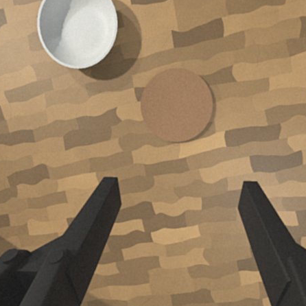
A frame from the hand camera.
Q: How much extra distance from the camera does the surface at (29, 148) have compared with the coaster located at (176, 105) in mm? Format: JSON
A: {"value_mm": 61}
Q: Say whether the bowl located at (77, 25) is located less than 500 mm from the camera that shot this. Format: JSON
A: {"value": true}
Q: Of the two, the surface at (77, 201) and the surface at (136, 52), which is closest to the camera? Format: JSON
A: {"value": "surface at (136, 52)"}
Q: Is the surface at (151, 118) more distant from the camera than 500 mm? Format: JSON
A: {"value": false}
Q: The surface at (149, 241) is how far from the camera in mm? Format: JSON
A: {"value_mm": 293}
